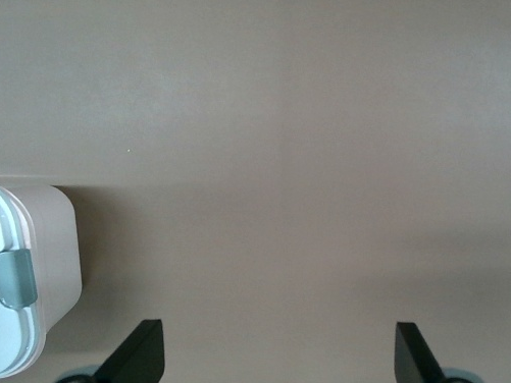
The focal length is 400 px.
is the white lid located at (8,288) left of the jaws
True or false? true
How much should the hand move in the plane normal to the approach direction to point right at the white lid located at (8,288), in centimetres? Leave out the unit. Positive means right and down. [-31.2, 7.8]
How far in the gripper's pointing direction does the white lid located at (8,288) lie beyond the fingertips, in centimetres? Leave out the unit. 25.4
